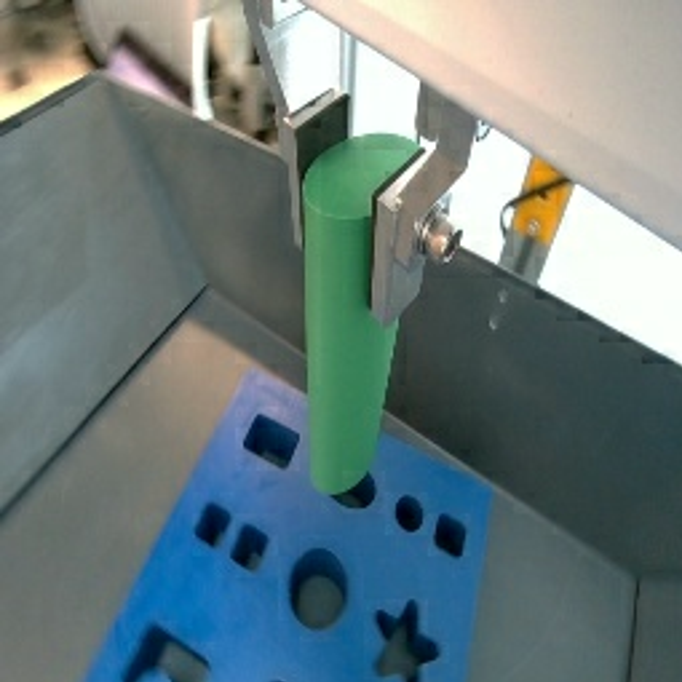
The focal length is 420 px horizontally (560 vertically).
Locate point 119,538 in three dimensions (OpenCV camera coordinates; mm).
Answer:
(-194, 130, 359)

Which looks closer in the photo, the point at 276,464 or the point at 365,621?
the point at 365,621

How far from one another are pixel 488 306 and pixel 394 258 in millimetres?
239

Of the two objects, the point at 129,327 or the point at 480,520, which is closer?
the point at 480,520

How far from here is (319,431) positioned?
203 mm

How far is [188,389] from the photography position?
1.431ft

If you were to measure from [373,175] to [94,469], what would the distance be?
377 millimetres

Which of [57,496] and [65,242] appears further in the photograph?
[65,242]

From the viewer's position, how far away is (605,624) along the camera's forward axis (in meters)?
0.342

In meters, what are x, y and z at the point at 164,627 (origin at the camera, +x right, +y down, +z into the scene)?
(-0.122, 0.148, 0.283)

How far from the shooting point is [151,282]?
46.4 cm

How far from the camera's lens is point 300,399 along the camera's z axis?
1.237 ft

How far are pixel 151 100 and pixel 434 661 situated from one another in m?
0.466

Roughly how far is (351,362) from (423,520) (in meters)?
0.198

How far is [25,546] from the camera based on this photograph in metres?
0.352

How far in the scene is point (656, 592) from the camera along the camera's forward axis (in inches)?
13.49

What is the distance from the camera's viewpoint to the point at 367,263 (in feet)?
0.448
